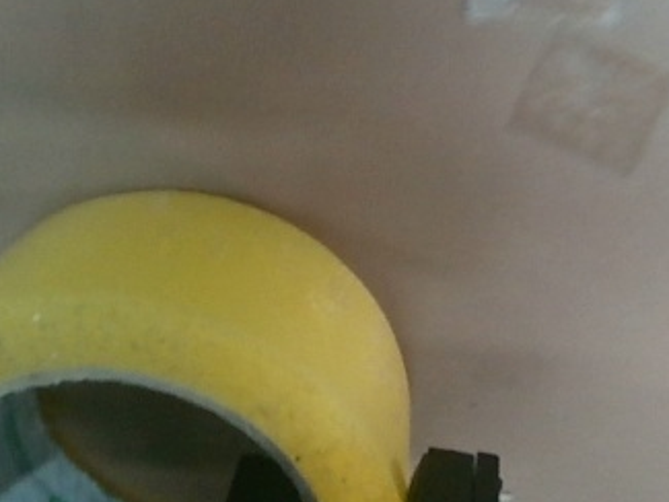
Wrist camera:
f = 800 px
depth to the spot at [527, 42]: 16.2 cm
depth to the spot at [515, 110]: 16.8 cm
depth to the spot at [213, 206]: 17.2 cm
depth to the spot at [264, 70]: 17.0 cm
